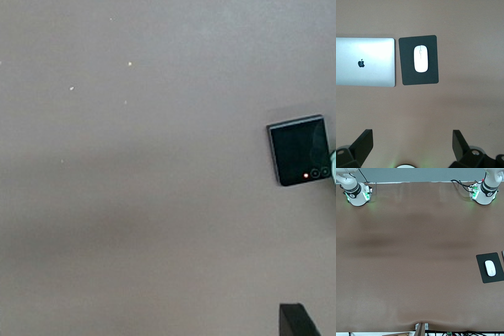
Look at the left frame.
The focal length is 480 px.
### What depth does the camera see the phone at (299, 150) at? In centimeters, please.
about 61.6 centimeters

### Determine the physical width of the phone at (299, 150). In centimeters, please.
about 7.3 centimeters

